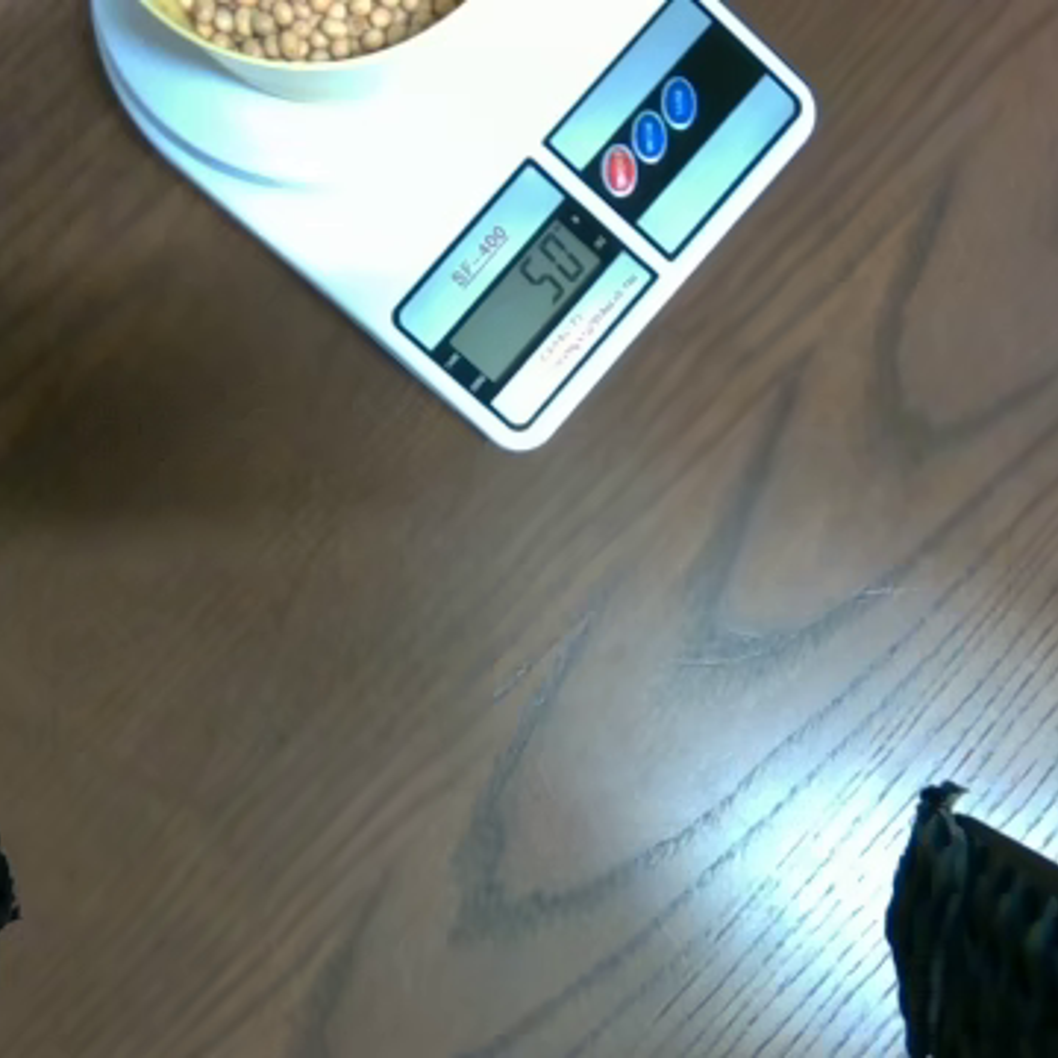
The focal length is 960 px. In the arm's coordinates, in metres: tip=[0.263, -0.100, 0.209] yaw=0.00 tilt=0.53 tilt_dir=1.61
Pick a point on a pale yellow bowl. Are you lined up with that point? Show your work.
Pale yellow bowl: pixel (345, 77)
Spot straight below the gripper: (464, 684)
Offset right in the picture ≈ -0.032 m
Offset up in the picture ≈ 0.165 m
Picture right, in the arm's axes = (cos(yaw), sin(yaw)) = (cos(0.00), sin(0.00)) = (1.000, 0.000)
Picture up, in the arm's axes = (-sin(yaw), cos(yaw)) = (0.000, 1.000)
Move = offset right × picture right + offset up × picture up = -0.032 × (1.000, 0.000) + 0.165 × (0.000, 1.000) = (-0.032, 0.165) m
New position = tip + move = (0.263, -0.100) + (-0.032, 0.165) = (0.231, 0.065) m
Distance to move = √((-0.032)² + 0.165²) = 0.168 m
Lined up (within 0.02 m)? 0.168 ≥ 0.02, so no
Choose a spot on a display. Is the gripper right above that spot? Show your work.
Display: pixel (553, 268)
Spot straight below the gripper: (464, 684)
Offset right in the picture ≈ 0.027 m
Offset up in the picture ≈ 0.131 m
Picture right, in the arm's axes = (cos(yaw), sin(yaw)) = (cos(0.00), sin(0.00)) = (1.000, 0.000)
Picture up, in the arm's axes = (-sin(yaw), cos(yaw)) = (0.000, 1.000)
Move = offset right × picture right + offset up × picture up = 0.027 × (1.000, 0.000) + 0.131 × (0.000, 1.000) = (0.027, 0.131) m
New position = tip + move = (0.263, -0.100) + (0.027, 0.131) = (0.290, 0.031) m
Distance to move = √(0.027² + 0.131²) = 0.134 m
Lined up (within 0.02 m)? 0.134 ≥ 0.02, so no
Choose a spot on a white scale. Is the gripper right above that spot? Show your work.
White scale: pixel (501, 204)
Spot straight below the gripper: (464, 684)
Offset right in the picture ≈ 0.011 m
Offset up in the picture ≈ 0.150 m
Picture right, in the arm's axes = (cos(yaw), sin(yaw)) = (cos(0.00), sin(0.00)) = (1.000, 0.000)
Picture up, in the arm's axes = (-sin(yaw), cos(yaw)) = (0.000, 1.000)
Move = offset right × picture right + offset up × picture up = 0.011 × (1.000, 0.000) + 0.150 × (0.000, 1.000) = (0.011, 0.150) m
New position = tip + move = (0.263, -0.100) + (0.011, 0.150) = (0.274, 0.050) m
Distance to move = √(0.011² + 0.150²) = 0.150 m
Lined up (within 0.02 m)? 0.150 ≥ 0.02, so no
